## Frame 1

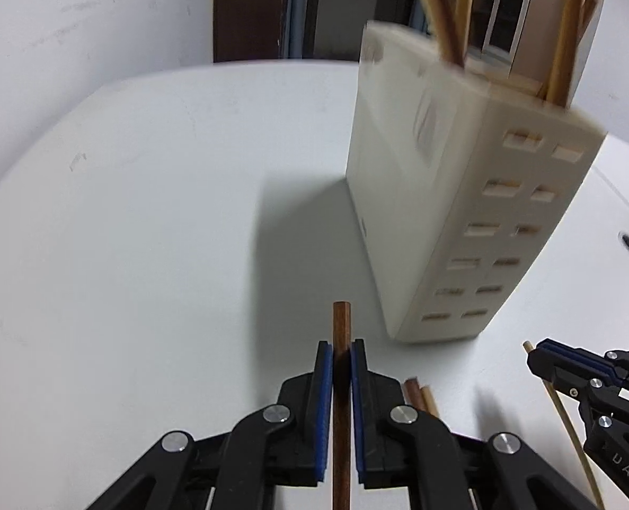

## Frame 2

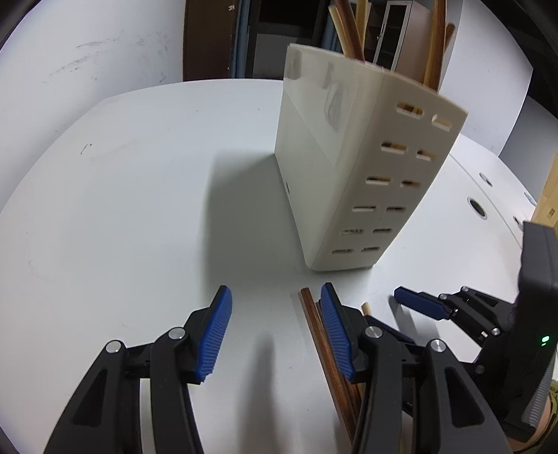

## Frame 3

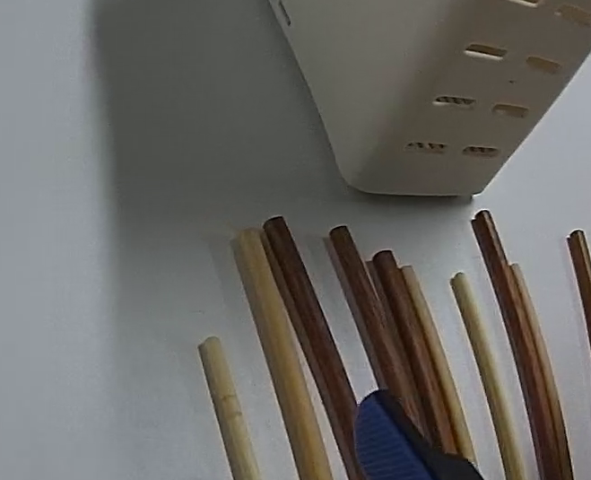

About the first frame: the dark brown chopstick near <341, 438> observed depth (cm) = 10.5
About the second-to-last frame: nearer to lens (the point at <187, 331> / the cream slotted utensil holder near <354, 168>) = point at <187, 331>
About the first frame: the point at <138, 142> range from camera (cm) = 39.5
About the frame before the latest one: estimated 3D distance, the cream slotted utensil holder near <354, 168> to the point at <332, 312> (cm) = 7.4
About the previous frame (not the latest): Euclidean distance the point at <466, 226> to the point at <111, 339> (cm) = 50.3
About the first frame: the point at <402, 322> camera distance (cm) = 18.8
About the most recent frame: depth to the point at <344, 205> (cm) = 21.3
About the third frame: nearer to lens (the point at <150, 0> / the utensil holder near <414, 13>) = utensil holder near <414, 13>
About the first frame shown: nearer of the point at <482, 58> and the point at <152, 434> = point at <152, 434>
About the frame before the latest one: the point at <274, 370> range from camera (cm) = 13.7
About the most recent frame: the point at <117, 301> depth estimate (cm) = 16.3
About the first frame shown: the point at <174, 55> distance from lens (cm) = 122.3
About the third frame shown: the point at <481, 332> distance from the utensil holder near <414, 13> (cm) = 11.6
